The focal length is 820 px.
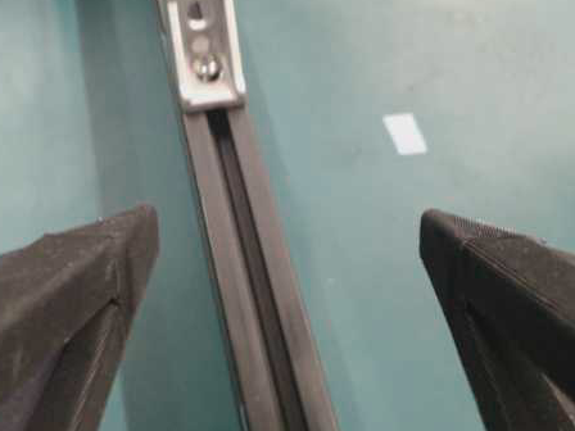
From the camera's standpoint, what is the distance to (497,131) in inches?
11.21

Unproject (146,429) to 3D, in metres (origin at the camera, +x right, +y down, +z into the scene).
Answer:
(-0.036, 0.055, 0.212)

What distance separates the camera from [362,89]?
29.3 cm

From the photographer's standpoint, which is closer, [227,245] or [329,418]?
[329,418]

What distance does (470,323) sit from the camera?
0.464 feet

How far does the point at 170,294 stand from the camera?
9.30 inches

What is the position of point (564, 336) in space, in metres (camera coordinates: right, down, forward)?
(0.033, 0.015, 0.099)

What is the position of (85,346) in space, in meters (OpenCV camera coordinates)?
(-0.034, 0.022, 0.138)

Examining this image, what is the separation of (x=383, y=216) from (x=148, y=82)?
0.315 ft

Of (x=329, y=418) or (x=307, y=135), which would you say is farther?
(x=307, y=135)

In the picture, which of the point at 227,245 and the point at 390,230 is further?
the point at 390,230

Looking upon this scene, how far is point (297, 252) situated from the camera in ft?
0.818

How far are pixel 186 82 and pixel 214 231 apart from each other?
0.163 ft

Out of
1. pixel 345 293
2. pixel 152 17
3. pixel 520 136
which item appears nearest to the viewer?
pixel 345 293

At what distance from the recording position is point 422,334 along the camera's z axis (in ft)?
0.771

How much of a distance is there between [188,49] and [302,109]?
0.061 metres

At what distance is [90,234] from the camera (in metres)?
0.147

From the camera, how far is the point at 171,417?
0.704ft

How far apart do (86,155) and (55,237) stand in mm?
125

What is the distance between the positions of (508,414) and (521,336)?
0.065 feet

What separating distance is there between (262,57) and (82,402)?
0.191m

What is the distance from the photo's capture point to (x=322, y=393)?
0.599 ft

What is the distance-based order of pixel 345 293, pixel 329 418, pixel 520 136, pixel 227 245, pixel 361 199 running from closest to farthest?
pixel 329 418, pixel 227 245, pixel 345 293, pixel 361 199, pixel 520 136
